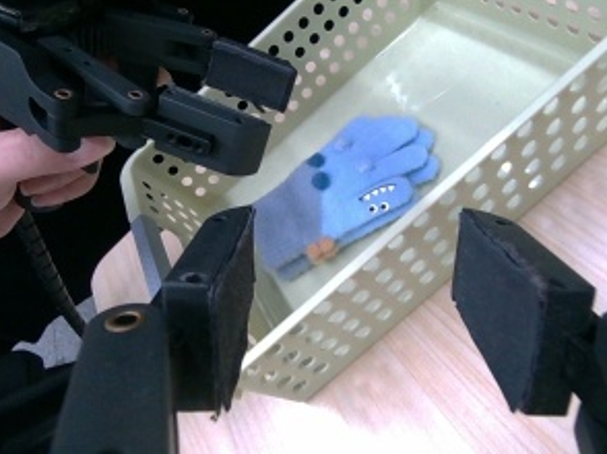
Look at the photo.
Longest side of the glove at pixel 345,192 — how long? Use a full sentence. At full length, the glove at pixel 345,192 measures close to 14.0 cm.
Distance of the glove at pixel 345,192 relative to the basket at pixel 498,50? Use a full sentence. The basket at pixel 498,50 and the glove at pixel 345,192 are 15.1 cm apart.
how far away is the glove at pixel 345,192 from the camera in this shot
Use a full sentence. The depth of the glove at pixel 345,192 is 29.3 cm.
